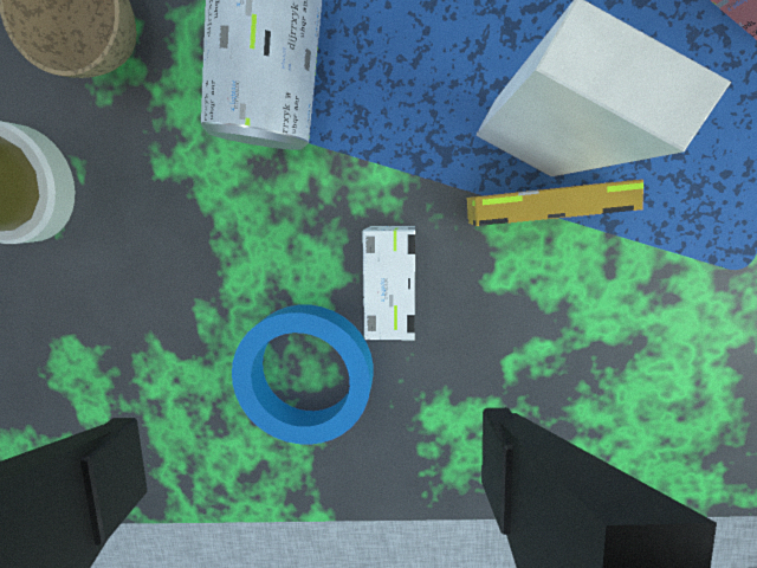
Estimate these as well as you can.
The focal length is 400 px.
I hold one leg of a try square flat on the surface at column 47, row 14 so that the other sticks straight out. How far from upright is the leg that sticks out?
62 deg.
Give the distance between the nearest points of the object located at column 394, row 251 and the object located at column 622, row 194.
1.5 inches.
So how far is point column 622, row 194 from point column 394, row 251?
5.5 inches.
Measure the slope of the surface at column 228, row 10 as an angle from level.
12 deg.
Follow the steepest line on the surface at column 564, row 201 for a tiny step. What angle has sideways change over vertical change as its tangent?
90 deg.
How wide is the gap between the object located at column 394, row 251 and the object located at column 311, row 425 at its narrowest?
0.6 inches.
